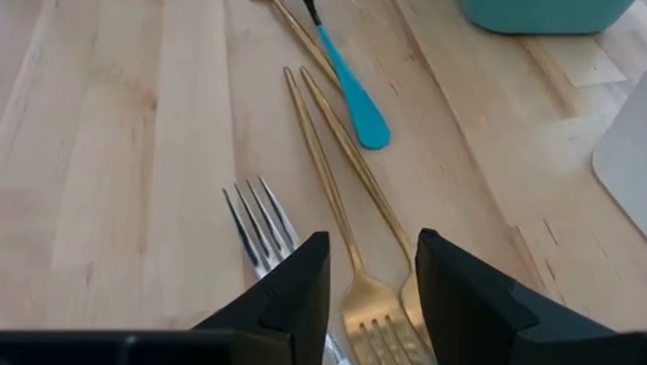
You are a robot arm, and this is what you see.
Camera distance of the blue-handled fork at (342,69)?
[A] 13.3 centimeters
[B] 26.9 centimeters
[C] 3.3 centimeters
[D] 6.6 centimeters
B
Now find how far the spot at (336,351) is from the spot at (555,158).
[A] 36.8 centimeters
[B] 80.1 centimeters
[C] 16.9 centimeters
C
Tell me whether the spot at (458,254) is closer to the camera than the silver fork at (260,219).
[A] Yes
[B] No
A
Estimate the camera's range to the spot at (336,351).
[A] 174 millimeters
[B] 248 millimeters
A
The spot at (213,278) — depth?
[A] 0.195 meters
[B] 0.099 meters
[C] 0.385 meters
A
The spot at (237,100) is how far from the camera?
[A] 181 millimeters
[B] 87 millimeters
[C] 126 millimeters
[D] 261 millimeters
D
